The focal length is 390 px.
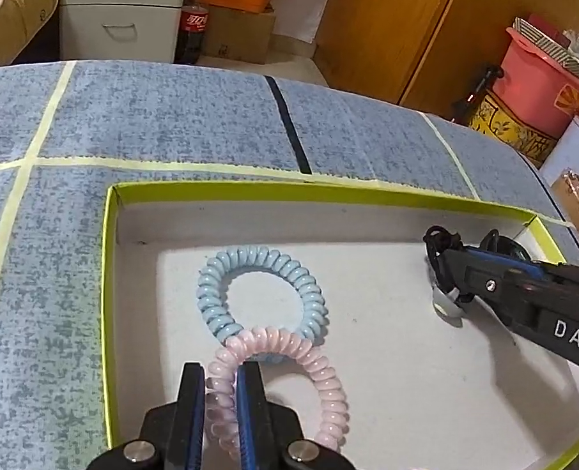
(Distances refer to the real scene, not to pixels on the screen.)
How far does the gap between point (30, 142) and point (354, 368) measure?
0.668 ft

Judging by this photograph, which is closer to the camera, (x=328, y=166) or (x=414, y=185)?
(x=328, y=166)

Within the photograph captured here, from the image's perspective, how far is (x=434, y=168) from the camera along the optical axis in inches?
11.47

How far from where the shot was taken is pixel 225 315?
146mm

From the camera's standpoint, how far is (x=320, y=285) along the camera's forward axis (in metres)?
0.177

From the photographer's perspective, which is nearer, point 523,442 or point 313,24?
point 523,442

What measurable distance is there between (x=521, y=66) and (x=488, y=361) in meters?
1.004

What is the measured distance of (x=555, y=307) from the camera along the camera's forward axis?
0.119 meters

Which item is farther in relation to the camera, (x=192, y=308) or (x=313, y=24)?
(x=313, y=24)

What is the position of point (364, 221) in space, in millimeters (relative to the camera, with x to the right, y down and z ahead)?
(38, -7, 197)

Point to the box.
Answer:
(113,281)

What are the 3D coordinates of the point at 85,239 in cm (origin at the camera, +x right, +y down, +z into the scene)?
(-8.7, 0.1, 15.3)

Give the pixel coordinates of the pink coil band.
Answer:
(282, 389)

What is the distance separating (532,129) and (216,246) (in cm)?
108.3

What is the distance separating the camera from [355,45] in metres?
1.284

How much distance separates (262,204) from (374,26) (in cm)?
122.9

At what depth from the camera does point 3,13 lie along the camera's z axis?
0.610m

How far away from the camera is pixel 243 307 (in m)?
0.157

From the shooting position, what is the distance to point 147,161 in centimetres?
19.7
